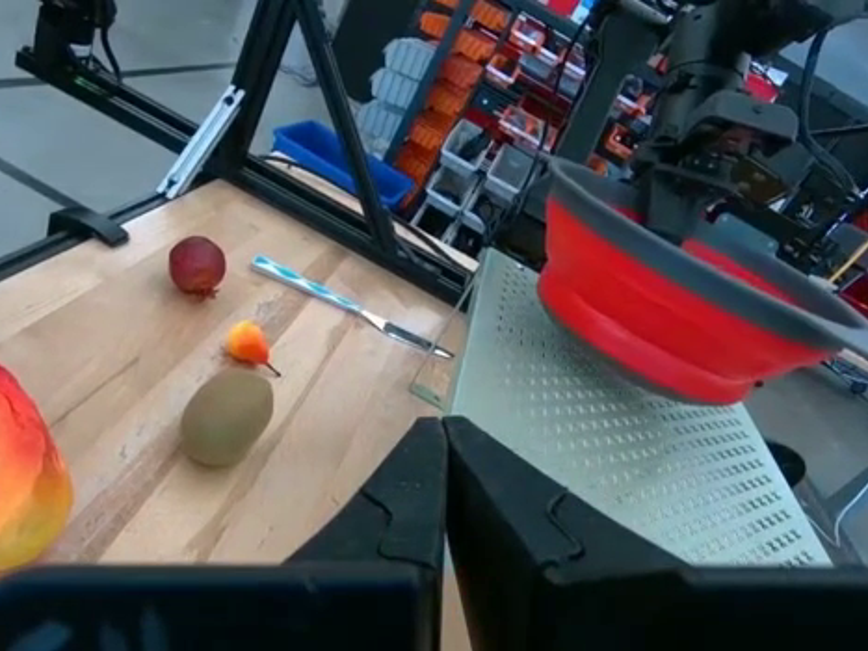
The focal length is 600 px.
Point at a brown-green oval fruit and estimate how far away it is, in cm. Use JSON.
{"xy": [231, 408], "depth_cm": 37.2}
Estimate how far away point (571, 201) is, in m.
0.325
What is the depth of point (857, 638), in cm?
3.4
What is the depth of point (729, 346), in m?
0.294
